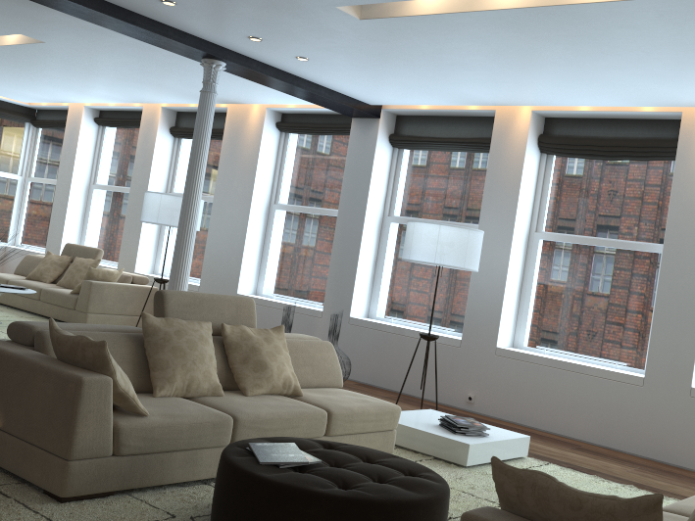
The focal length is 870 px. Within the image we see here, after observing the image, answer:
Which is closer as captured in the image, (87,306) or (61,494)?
(61,494)

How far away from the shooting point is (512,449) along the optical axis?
6.37m

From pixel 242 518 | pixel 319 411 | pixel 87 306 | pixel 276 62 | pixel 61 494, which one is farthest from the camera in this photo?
pixel 87 306

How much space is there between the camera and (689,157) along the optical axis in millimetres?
7464

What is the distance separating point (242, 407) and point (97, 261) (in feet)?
22.5

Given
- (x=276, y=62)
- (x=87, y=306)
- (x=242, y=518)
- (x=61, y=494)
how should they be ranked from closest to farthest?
1. (x=242, y=518)
2. (x=61, y=494)
3. (x=276, y=62)
4. (x=87, y=306)

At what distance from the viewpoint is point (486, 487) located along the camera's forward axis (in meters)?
5.46

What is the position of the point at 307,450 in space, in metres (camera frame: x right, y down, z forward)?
(-0.19, 0.91, 4.17)

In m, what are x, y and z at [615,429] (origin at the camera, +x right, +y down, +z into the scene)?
(2.34, 1.47, 7.65)

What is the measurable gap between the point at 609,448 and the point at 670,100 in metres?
3.03

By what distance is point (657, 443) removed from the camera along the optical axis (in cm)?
742

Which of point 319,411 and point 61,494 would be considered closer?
point 61,494

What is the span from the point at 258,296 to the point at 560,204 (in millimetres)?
4037

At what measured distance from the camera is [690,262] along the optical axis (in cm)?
738

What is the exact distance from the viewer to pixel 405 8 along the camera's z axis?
5930 millimetres

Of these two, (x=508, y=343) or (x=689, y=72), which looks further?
(x=508, y=343)

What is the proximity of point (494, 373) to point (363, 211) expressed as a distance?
2370 mm

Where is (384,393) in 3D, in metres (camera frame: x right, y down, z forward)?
(0.38, 1.36, 8.93)

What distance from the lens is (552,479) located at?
257 cm

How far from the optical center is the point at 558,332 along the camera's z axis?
27.6 feet

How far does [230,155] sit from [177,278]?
353 centimetres

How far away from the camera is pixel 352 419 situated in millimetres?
5419

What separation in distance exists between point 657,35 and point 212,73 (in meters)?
3.96
